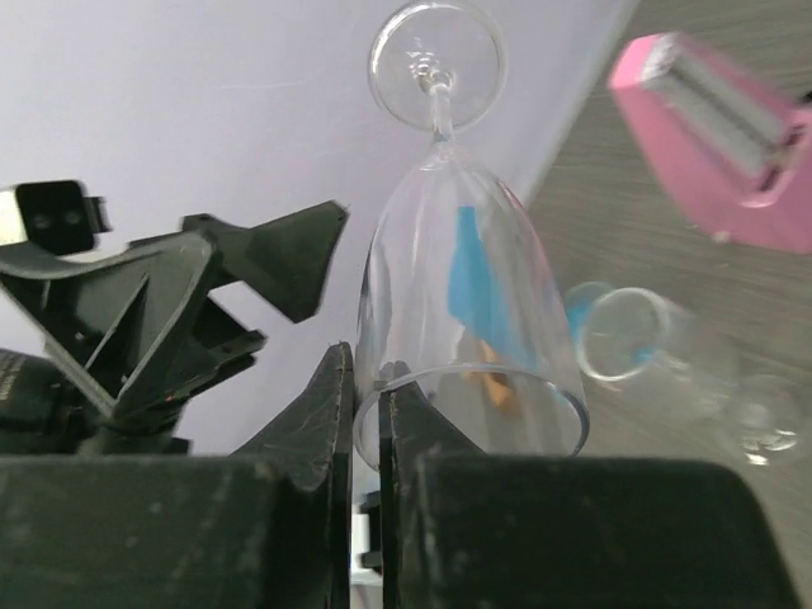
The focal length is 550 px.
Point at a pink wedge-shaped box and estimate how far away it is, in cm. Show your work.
Pixel: (759, 164)
Endpoints: (689, 217), (763, 82)
Apparent size = √((763 − 689)² + (217 − 82)²) = 154 px
True size ≈ 11.7 cm
Depth = focal length × true size / apparent size = 550 × 11.7 / 154 = 41.8 cm
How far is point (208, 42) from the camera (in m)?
0.60
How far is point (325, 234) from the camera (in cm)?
28.8
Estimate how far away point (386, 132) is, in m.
0.71
